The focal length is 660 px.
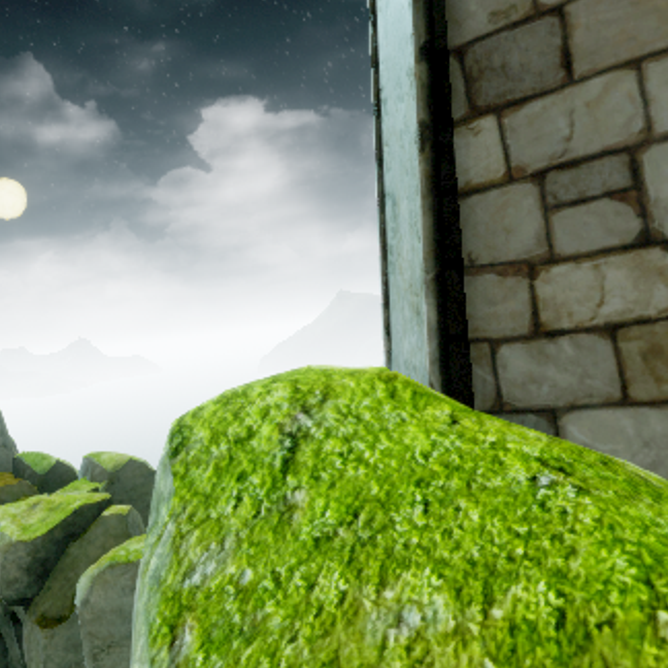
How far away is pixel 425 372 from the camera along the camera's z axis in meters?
3.48

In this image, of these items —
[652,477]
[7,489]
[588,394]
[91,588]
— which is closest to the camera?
[652,477]

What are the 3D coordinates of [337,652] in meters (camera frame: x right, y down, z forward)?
(-0.01, 0.47, 1.01)

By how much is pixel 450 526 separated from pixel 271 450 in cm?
49

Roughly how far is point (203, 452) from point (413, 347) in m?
2.22

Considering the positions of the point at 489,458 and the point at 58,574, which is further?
the point at 58,574

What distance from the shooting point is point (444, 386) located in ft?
10.9

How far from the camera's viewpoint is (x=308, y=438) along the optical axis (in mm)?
1502

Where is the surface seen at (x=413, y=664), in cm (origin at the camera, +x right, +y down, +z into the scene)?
(10, 45, 95)

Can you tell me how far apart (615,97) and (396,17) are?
4.20ft

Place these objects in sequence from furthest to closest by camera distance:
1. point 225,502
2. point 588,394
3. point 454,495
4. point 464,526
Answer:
point 588,394 → point 225,502 → point 454,495 → point 464,526

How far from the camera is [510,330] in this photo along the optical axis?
10.9 feet

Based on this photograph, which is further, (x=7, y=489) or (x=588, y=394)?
(x=7, y=489)

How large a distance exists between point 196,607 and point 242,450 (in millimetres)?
412

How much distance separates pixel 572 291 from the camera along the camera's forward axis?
124 inches

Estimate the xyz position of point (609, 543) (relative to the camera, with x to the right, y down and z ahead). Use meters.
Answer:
(0.36, 0.29, 1.00)

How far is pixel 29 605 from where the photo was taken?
52.1 ft

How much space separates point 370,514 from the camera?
1.24 metres

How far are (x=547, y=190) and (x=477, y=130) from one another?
457mm

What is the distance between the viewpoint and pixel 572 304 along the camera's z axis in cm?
316

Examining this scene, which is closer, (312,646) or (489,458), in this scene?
(312,646)

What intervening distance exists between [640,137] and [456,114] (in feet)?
2.68

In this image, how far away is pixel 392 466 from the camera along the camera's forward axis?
136 cm
